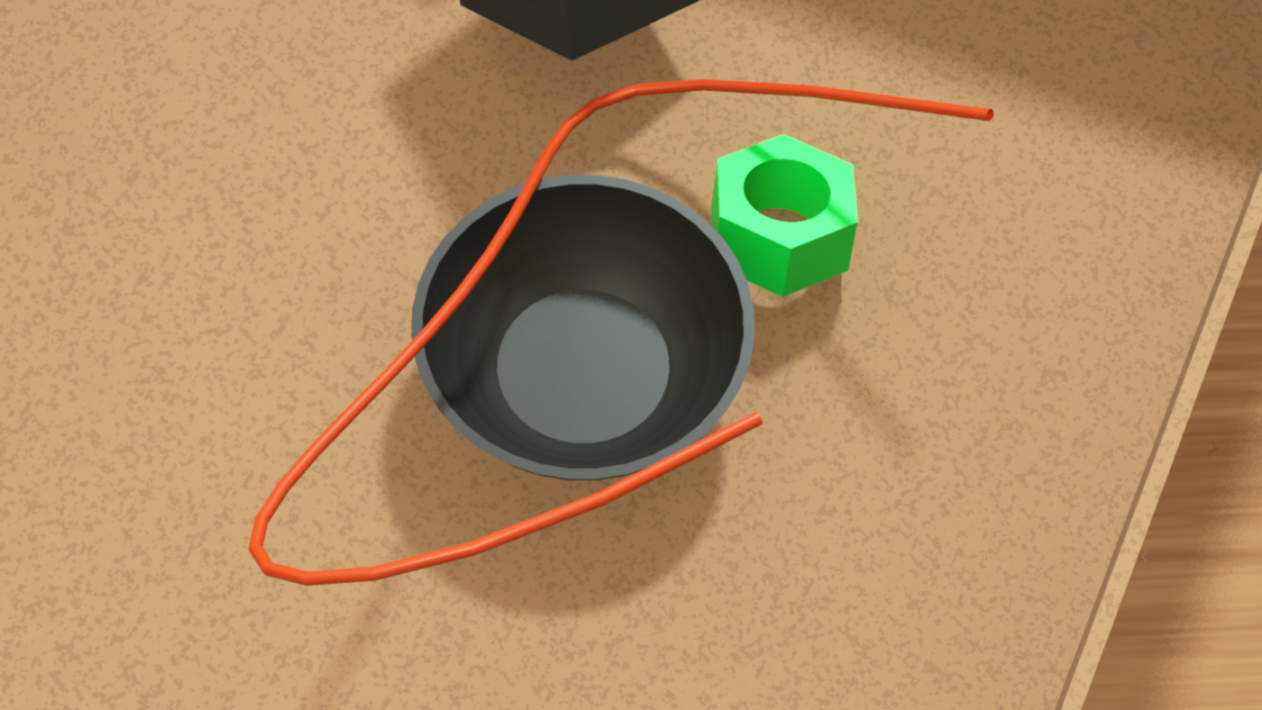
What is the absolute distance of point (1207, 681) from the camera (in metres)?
0.788

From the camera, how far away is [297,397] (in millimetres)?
819

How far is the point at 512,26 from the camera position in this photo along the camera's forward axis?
2.777 feet

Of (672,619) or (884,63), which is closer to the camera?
(672,619)

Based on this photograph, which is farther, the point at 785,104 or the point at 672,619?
the point at 785,104

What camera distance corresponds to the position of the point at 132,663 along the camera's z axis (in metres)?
0.783

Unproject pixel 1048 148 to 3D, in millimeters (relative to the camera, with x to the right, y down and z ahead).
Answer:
(122, -60, 859)

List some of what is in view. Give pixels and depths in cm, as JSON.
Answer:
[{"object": "bowl", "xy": [586, 329], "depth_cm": 82.6}]

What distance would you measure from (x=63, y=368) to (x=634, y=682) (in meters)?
0.185

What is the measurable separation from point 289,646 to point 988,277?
224 millimetres

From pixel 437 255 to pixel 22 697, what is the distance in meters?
0.163

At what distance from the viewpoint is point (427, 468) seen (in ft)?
2.657

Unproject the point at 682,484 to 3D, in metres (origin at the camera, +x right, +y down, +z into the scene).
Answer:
(0.014, 0.036, 0.809)

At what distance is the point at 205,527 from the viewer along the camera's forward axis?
2.628 ft

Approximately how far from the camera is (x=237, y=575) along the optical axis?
79.5 cm

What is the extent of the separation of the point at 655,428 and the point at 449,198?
97 millimetres

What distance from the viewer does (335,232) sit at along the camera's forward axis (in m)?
0.844

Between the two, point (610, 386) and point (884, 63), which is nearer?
point (610, 386)
